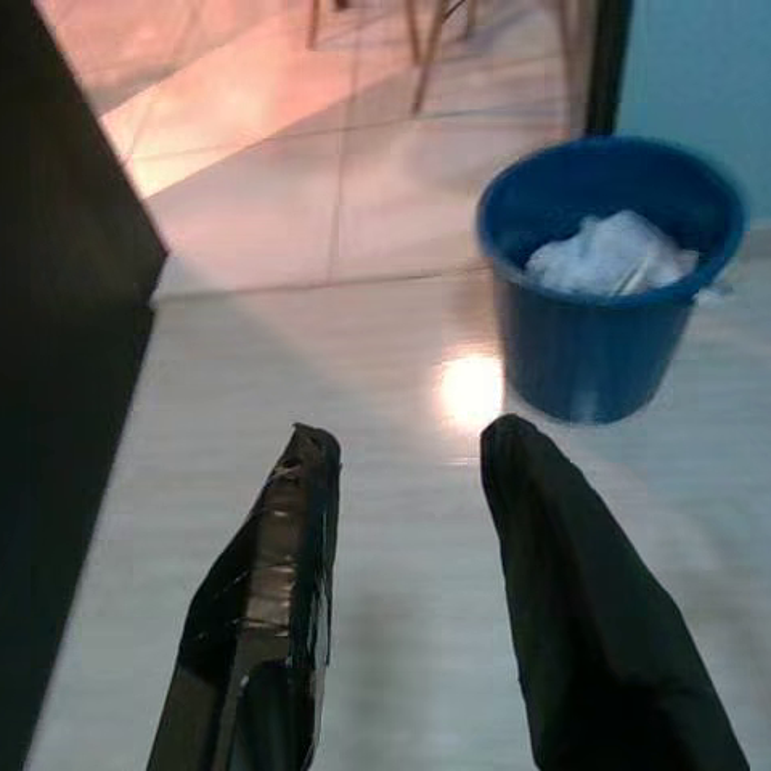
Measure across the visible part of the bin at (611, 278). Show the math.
Real size ≈ 26.8 cm
Opposite edges: (479, 204), (686, 321)
Size in the image = √((686 - 479)² + (321 - 204)²) = 238 px
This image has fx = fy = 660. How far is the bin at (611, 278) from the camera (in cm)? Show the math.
Depth = focal length · real size / size in the image = 660 · 26.8 / 238 = 74.3 cm
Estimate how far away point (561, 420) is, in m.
0.90
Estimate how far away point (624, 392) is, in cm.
83.2
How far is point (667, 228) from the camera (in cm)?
85.3
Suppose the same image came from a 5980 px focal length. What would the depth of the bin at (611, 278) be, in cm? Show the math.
Depth = focal length · real size / size in the image = 5980 · 26.8 / 238 = 673.4 cm
